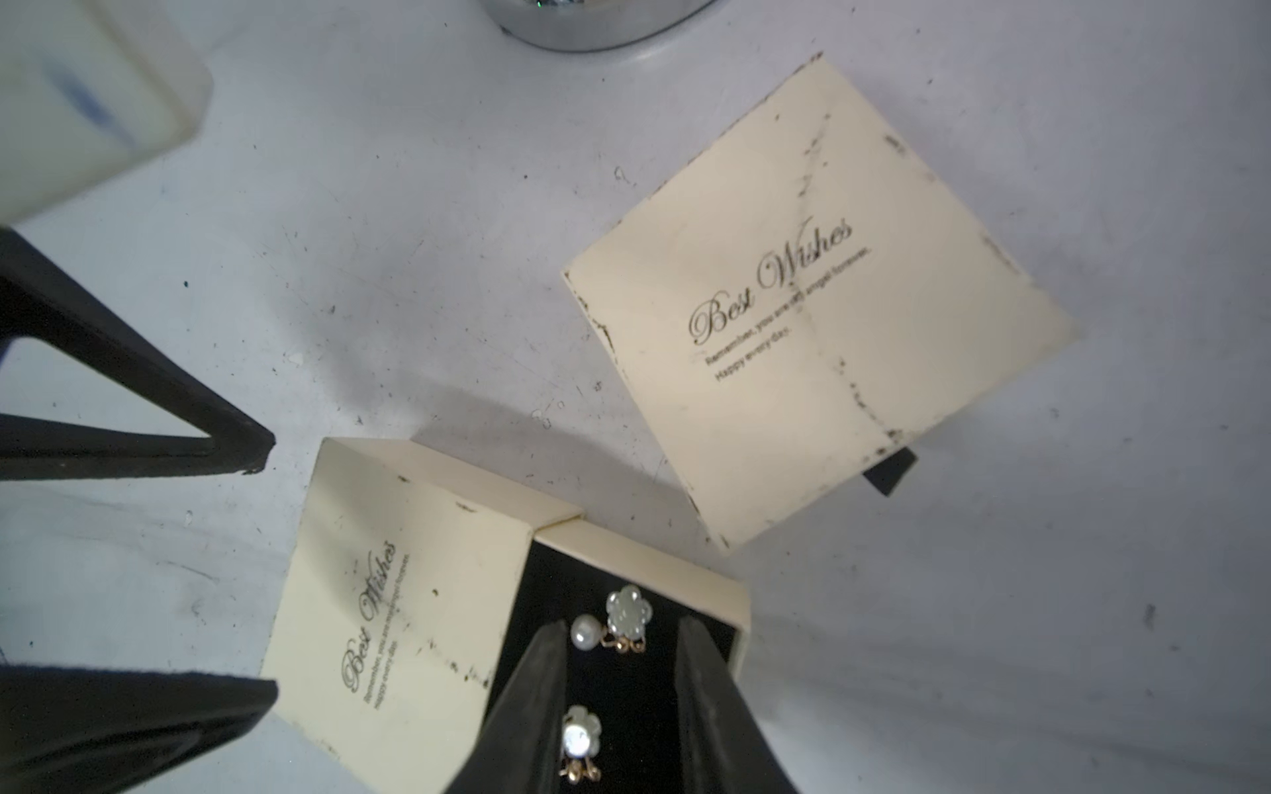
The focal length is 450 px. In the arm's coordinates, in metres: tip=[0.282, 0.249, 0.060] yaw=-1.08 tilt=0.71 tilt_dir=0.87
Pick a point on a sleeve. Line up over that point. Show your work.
Sleeve: pixel (392, 604)
Going straight down, the gripper lands at: (635, 632)
Gap right in the picture ≈ -0.068 m
Gap up in the picture ≈ 0.001 m
Picture right, in the arm's axes = (cos(yaw), sin(yaw)) = (cos(-1.08), sin(-1.08)) = (0.471, -0.882)
Picture up, in the arm's axes = (-sin(yaw), cos(yaw)) = (0.882, 0.471)
Move = gap right * picture right + gap up * picture up = -0.068 * (0.471, -0.882) + 0.001 * (0.882, 0.471) = (-0.031, 0.060) m
New position = tip + move = (0.282, 0.249) + (-0.031, 0.060) = (0.251, 0.309) m
Length of the move = sqrt((-0.031)^2 + 0.060^2) = 0.068 m
Lined up before moving (within 0.02 m)? 0.068 >= 0.02, so no
